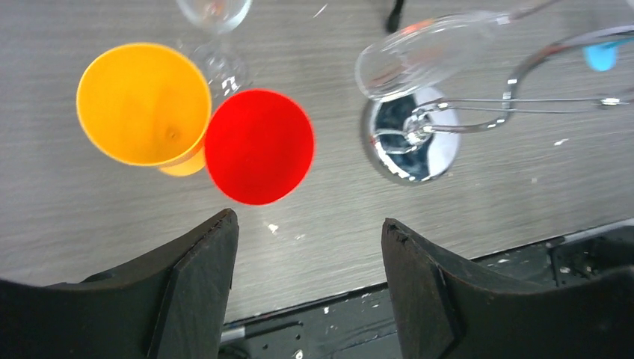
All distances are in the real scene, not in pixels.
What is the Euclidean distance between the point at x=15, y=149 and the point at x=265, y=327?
about 33 cm
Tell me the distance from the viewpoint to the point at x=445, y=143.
about 45 cm
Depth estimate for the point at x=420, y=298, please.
about 9 cm
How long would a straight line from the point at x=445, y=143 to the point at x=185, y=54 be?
about 36 cm
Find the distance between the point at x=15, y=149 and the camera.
about 33 cm
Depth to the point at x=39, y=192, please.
about 34 cm
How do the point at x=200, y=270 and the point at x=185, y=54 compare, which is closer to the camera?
the point at x=200, y=270
